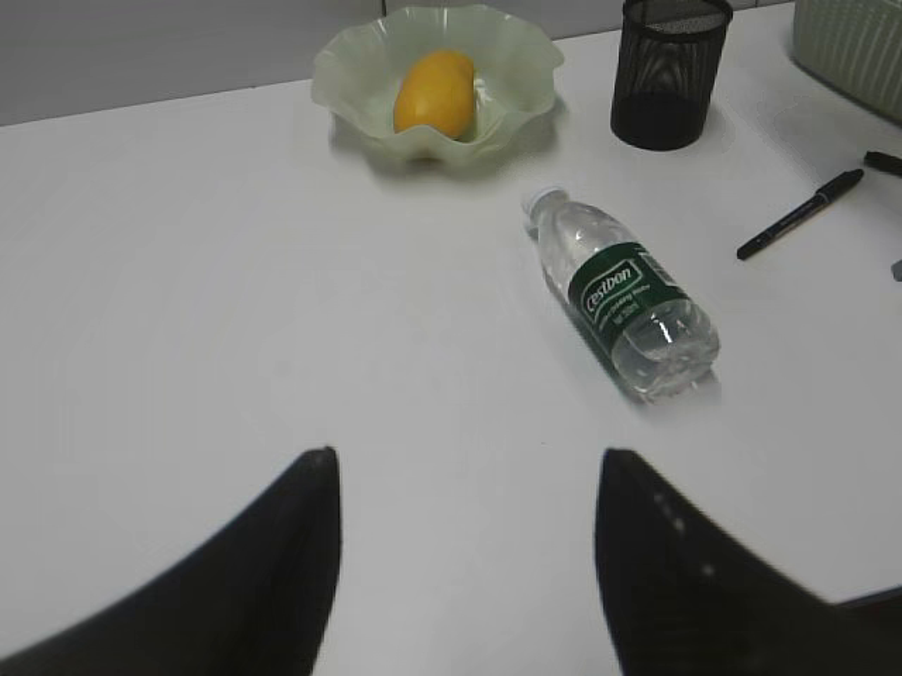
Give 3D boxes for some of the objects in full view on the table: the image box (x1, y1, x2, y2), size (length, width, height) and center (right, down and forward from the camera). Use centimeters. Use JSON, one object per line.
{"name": "clear plastic water bottle", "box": [523, 187, 720, 400], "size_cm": [17.5, 5.2, 5.5], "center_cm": [9.3, -3.9, 44.7]}

